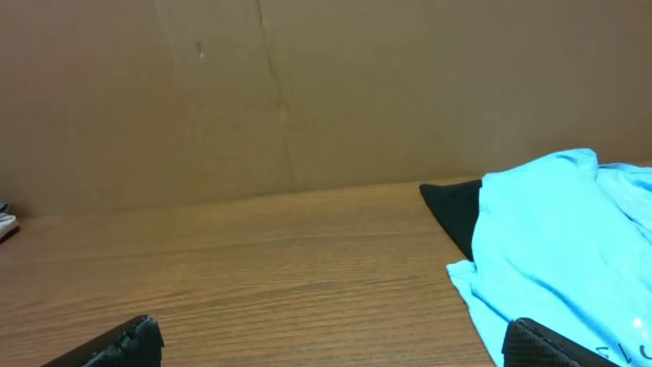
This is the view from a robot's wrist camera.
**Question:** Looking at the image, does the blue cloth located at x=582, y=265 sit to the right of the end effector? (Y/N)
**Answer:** Y

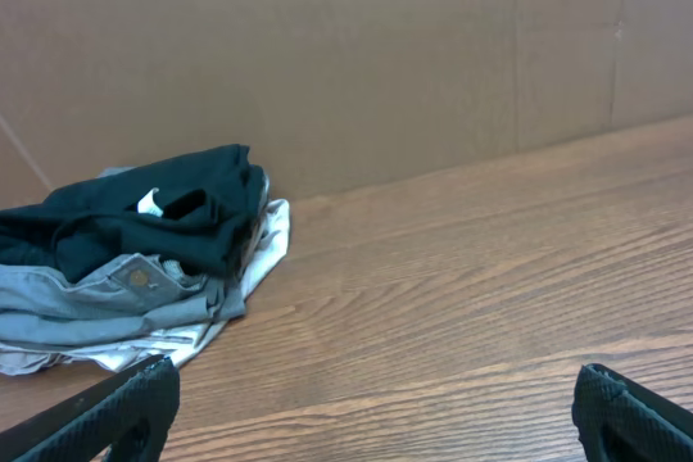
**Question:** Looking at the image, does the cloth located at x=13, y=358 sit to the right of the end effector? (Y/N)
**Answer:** N

